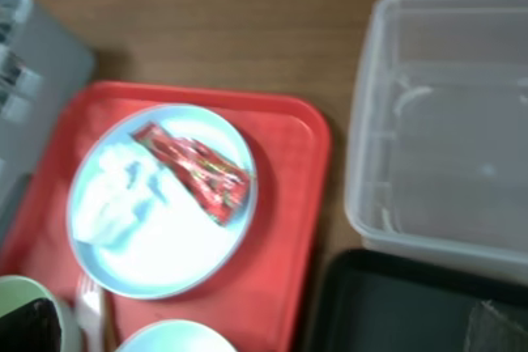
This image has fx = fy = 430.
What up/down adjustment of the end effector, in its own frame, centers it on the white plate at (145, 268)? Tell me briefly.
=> Move the gripper 170 mm down.
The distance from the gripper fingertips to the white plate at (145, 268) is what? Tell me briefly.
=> Around 308 mm, I'd say.
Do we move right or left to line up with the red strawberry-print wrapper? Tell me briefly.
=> Easy: left.
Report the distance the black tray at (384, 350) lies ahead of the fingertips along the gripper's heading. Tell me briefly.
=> About 154 mm along the axis.
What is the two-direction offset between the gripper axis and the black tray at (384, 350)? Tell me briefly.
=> The gripper should go 88 mm right and 180 mm down.
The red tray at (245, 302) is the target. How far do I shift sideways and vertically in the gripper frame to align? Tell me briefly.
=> You'd move 16 mm left and 176 mm down.
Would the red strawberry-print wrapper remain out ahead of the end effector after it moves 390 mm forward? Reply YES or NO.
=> NO
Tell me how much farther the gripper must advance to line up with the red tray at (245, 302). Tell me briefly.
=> It's 198 mm.
